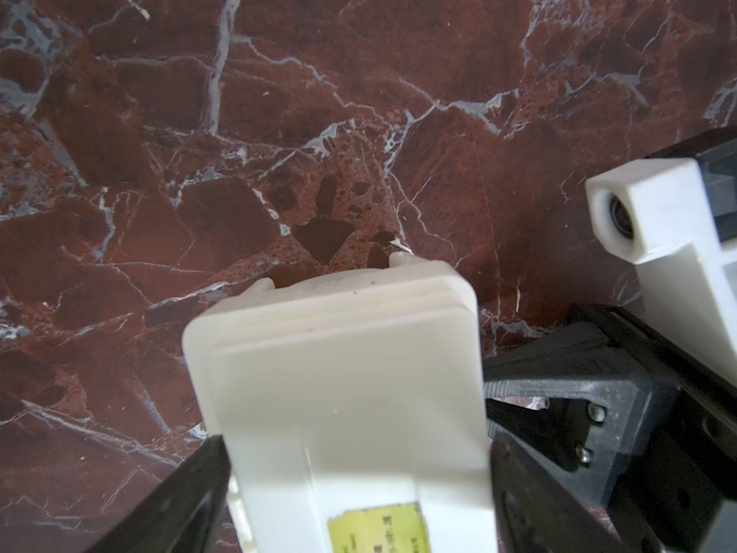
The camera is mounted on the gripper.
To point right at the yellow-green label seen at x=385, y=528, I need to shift 0.8 cm right and 1.3 cm down.
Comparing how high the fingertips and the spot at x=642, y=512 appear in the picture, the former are higher.
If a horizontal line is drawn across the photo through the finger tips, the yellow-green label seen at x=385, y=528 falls below it.
